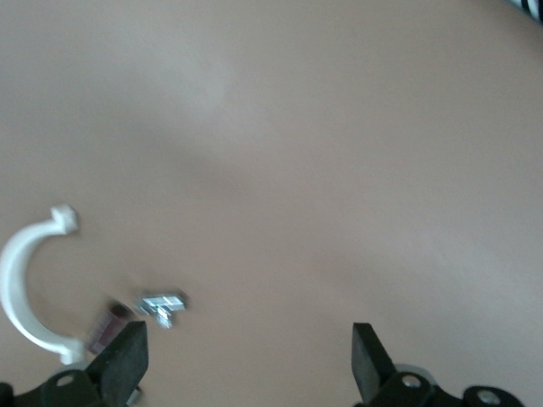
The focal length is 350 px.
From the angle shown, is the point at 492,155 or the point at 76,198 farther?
the point at 76,198

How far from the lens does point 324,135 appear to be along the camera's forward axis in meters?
0.404

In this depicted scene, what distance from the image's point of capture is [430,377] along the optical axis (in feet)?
1.338

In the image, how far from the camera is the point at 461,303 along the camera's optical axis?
399 millimetres

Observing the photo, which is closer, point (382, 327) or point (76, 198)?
point (382, 327)

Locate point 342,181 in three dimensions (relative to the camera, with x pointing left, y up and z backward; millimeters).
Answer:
(-83, 25, -405)

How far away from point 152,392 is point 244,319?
16.1cm

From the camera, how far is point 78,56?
1.408 ft

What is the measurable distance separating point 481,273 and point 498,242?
40mm

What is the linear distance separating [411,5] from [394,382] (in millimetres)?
408

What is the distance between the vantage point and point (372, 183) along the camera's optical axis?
1.318 feet

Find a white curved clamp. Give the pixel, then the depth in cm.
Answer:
(22,287), 45.7 cm

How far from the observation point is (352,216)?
0.406 m

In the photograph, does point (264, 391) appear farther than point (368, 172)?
Yes

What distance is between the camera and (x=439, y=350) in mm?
405

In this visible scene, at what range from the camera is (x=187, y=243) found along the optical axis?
1.410 feet

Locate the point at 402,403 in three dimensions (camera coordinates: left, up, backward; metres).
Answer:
(-0.036, -0.055, -0.094)

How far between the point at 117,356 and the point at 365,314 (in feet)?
1.133
